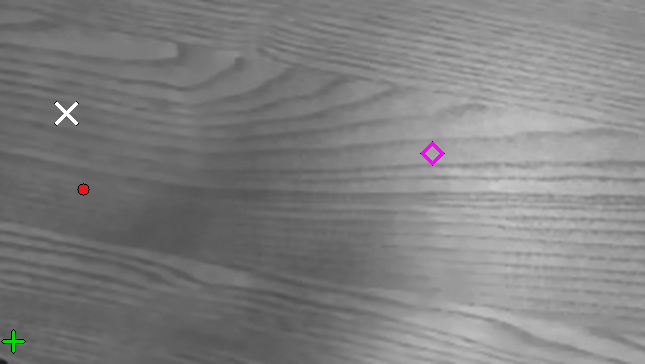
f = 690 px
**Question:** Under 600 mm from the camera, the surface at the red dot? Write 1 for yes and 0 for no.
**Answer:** 1

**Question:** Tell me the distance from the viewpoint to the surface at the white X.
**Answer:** around 417 mm

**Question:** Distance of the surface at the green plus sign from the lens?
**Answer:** around 415 mm

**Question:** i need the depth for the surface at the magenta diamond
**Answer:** around 405 mm

